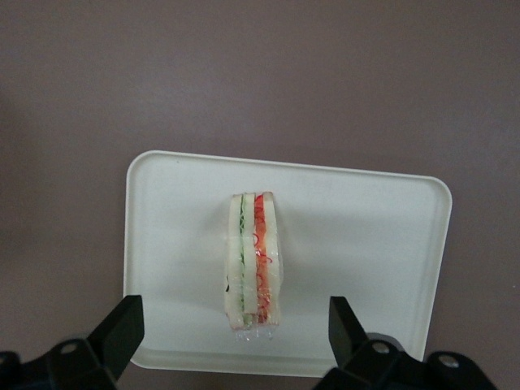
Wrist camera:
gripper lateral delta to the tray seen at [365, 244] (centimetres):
13.7 to the right
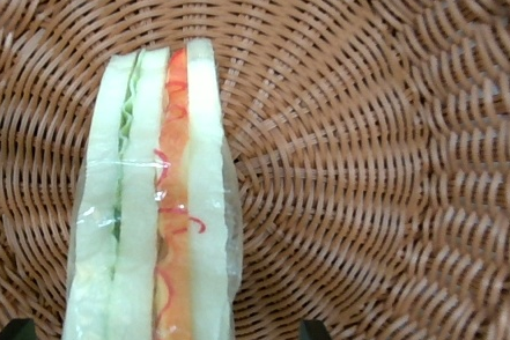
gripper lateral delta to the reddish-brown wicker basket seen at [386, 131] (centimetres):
9.7 to the right
